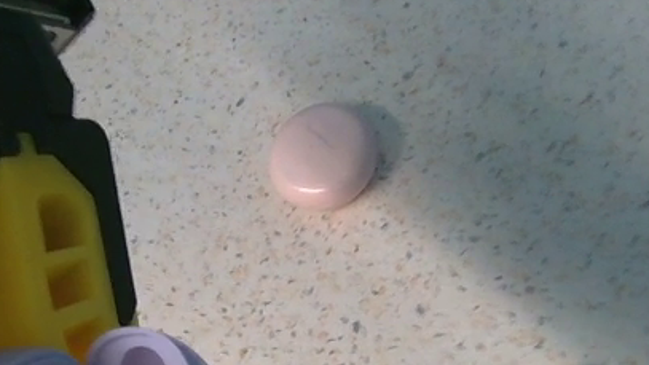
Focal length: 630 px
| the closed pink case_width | 4.8 cm |
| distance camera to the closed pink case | 26.7 cm |
